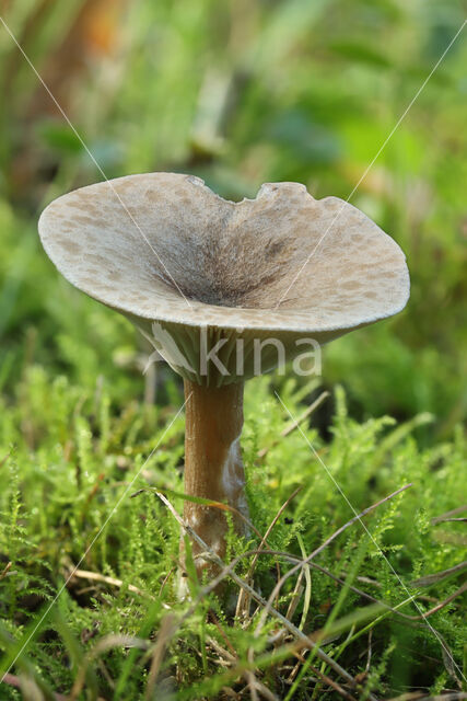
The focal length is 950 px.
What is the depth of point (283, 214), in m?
0.166
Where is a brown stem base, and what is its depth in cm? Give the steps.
Pixel: (214, 463)
Edge pixels: (212, 573), (214, 387)
Apparent size = √((214 - 212)² + (573 - 387)²) = 186 px
True size ≈ 3.0 cm
Depth = focal length × true size / apparent size = 950 × 3.0 / 186 = 15.3 cm
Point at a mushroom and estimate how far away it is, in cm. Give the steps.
Pixel: (223, 295)
Edge pixels: (112, 183), (285, 357)
Apparent size = √((285 - 112)² + (357 - 183)²) = 245 px
True size ≈ 3.9 cm
Depth = focal length × true size / apparent size = 950 × 3.9 / 245 = 15.1 cm
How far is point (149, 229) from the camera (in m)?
0.155
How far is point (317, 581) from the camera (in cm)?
15.8
